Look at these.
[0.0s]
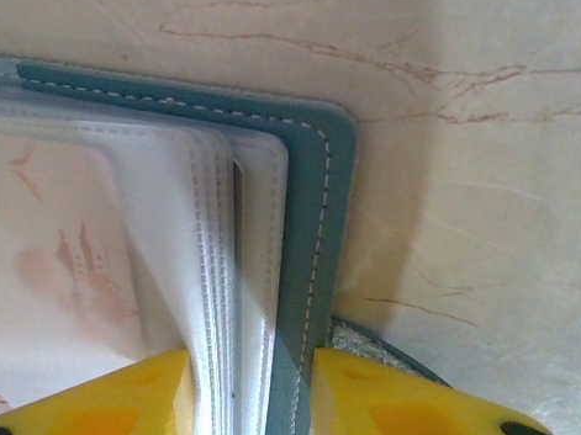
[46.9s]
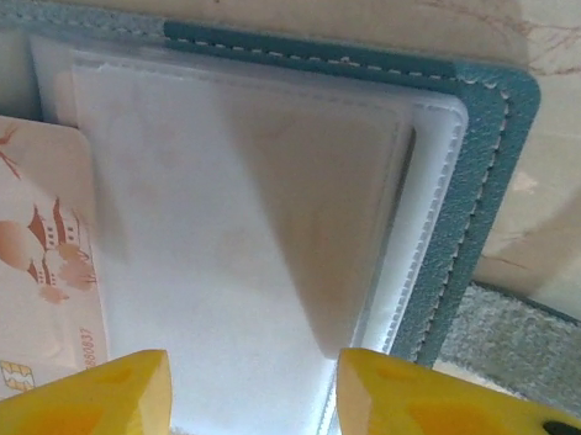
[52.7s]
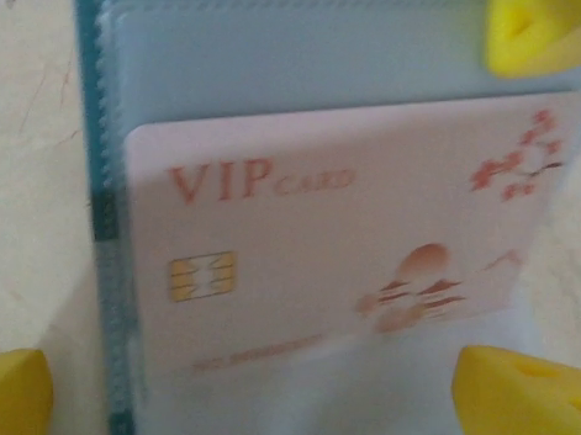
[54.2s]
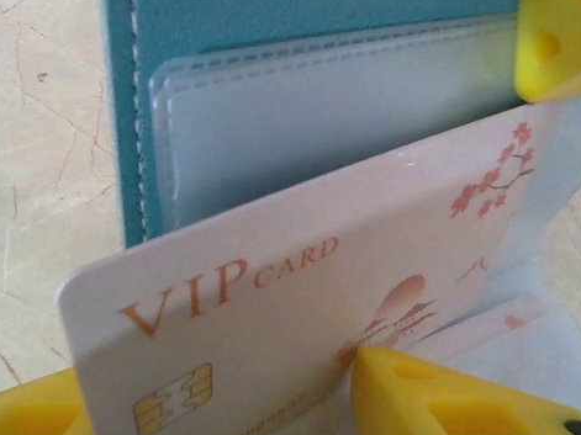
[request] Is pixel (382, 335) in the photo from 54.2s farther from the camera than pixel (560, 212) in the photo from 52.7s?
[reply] No.
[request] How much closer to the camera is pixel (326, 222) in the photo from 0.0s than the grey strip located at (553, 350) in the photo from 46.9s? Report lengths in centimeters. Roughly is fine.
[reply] 3 centimeters.
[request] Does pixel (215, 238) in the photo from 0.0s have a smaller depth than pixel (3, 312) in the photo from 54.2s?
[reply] Yes.
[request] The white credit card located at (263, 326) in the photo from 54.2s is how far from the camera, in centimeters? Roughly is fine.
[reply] 7 centimeters.
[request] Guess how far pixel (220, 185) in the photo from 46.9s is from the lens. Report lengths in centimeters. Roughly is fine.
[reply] 8 centimeters.
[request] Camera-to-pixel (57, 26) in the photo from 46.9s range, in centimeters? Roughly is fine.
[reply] 8 centimeters.
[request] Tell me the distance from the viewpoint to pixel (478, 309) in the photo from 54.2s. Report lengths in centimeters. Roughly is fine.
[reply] 12 centimeters.
